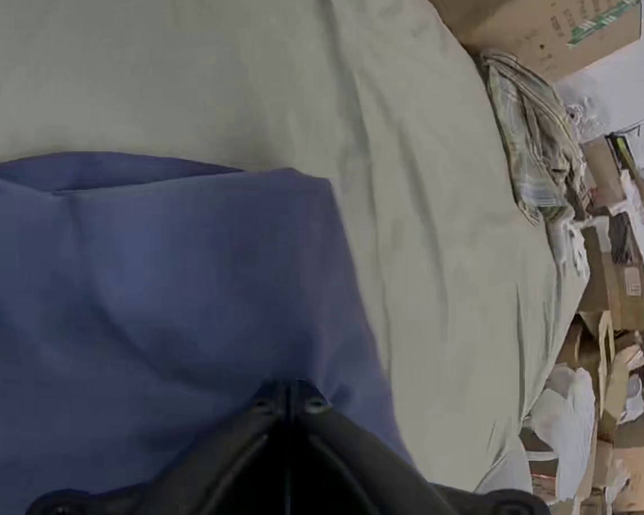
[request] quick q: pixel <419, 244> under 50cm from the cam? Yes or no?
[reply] yes
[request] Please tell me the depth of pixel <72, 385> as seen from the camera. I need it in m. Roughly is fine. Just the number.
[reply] 0.08
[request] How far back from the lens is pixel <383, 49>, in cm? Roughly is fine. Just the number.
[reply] 28
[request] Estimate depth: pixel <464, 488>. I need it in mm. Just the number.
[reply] 213
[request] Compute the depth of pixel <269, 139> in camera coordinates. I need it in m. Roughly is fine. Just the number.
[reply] 0.17
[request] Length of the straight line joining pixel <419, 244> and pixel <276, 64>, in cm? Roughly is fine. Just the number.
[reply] 16
